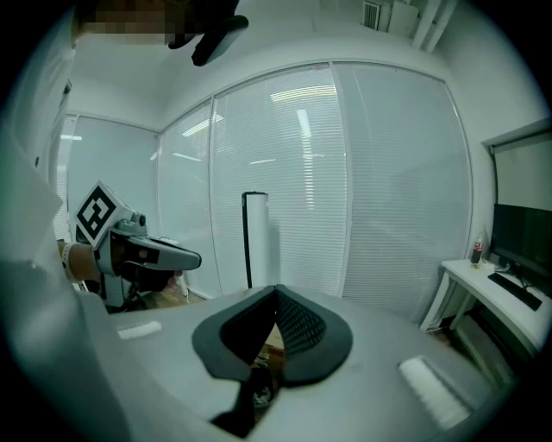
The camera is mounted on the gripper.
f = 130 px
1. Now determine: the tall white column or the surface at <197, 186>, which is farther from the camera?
the surface at <197, 186>
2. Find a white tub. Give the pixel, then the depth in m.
not in the image
